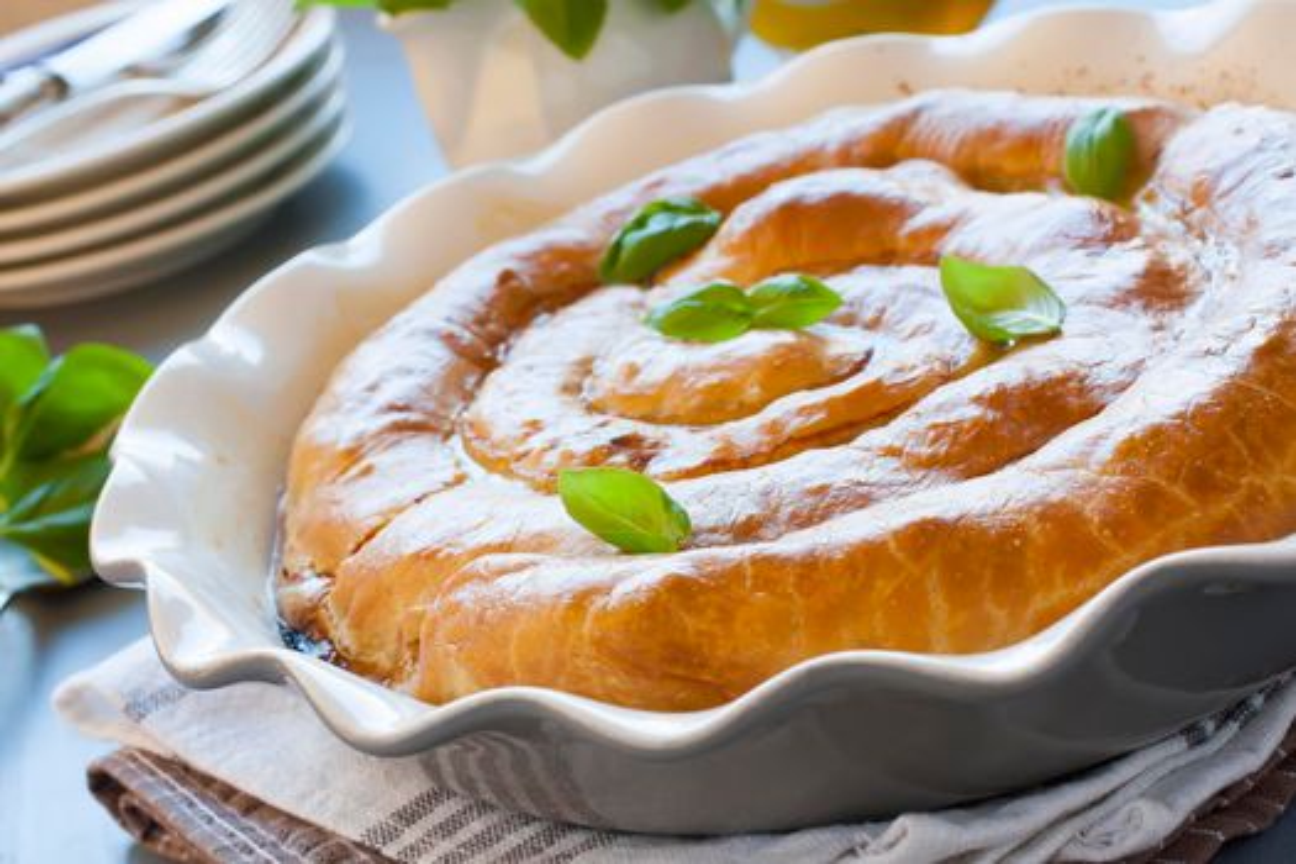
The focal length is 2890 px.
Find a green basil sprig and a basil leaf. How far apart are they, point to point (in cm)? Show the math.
Green basil sprig: pixel (744, 309), depth ≈ 64.2 cm
Basil leaf: pixel (77, 398), depth ≈ 75.9 cm
Offset in the image plane ≈ 17.2 cm
Depth offset = 75.9 - 64.2 = 11.7 cm
Total distance = √(offset in the image plane² + depth offset²) = √(17.2² + 11.7²) = 20.8 cm
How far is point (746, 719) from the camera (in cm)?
51.7
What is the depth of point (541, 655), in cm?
56.7
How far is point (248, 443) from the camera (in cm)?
69.9
